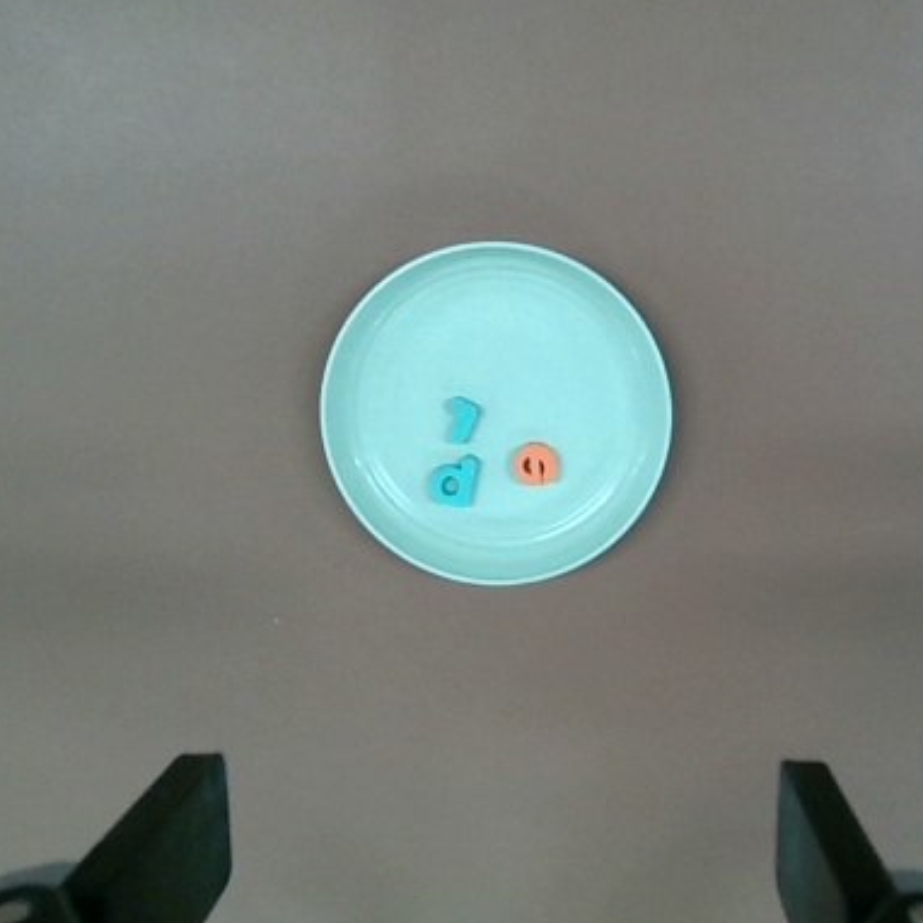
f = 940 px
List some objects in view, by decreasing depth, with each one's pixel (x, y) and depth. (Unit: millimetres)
1. blue plastic letter: [453, 484]; 554 mm
2. light turquoise plate: [494, 411]; 548 mm

